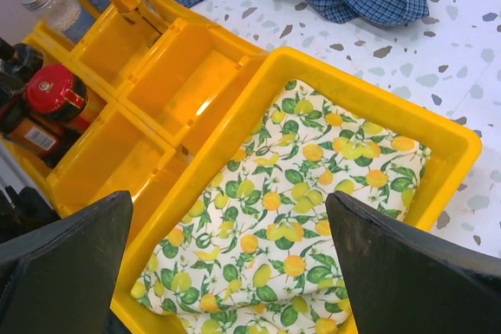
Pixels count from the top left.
The lemon-print cloth at (293, 232) lies at roughly 36.1 cm from the camera.
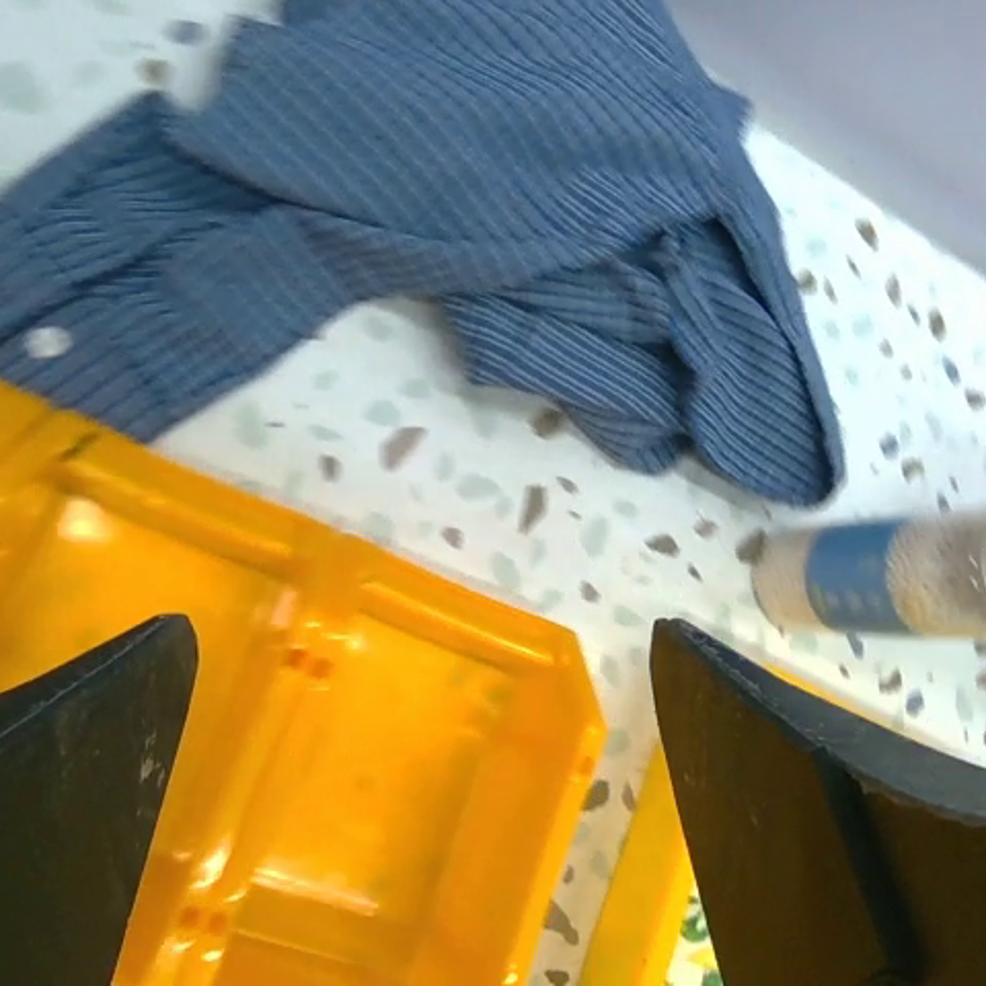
The shaker lies at roughly 34.7 cm from the camera.
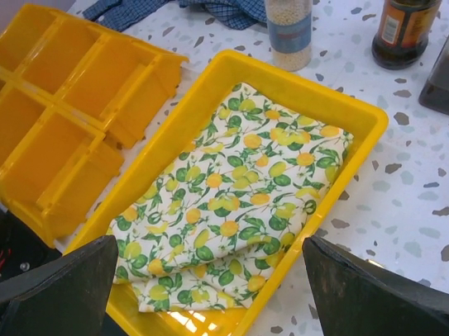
The shaker at (288, 34) lies at roughly 41.9 cm from the camera.
